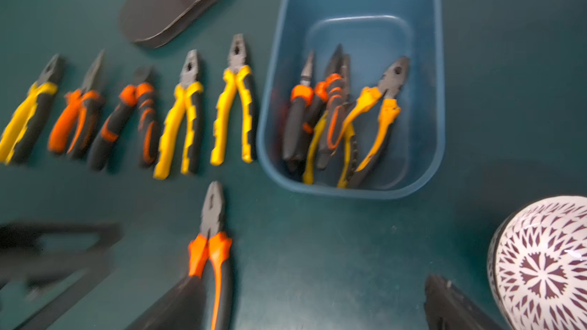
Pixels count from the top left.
The distance separating the blue storage box at column 365, row 6 from the fingertips is 0.337 meters.
The left/right gap between the gripper fingers and the patterned bowl at column 566, row 280 measures 0.203 meters to the right.
The approach depth from the fingertips to the patterned bowl at column 566, row 280 is about 0.065 meters.
